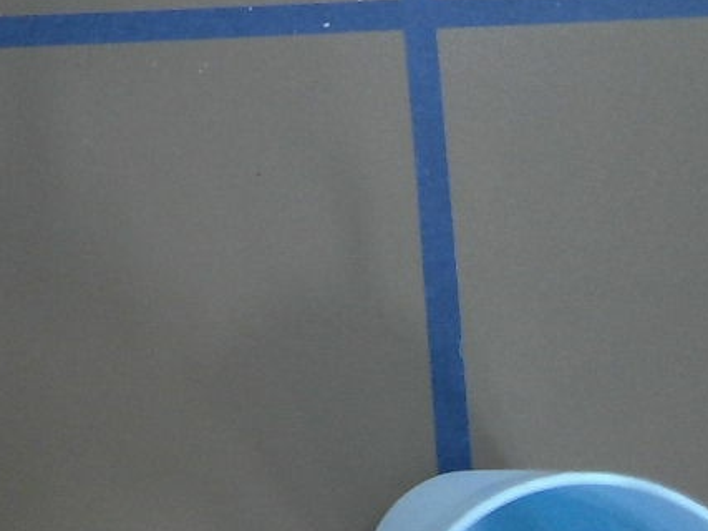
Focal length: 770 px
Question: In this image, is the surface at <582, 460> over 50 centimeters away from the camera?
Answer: no

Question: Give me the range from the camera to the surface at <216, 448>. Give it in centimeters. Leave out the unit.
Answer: 21.8

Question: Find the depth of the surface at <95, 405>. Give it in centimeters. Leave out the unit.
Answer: 21.7

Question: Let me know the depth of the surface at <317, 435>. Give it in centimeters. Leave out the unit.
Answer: 22.1

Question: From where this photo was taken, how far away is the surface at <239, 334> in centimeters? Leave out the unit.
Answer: 22.2

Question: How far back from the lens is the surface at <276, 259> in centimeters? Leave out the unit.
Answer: 22.4

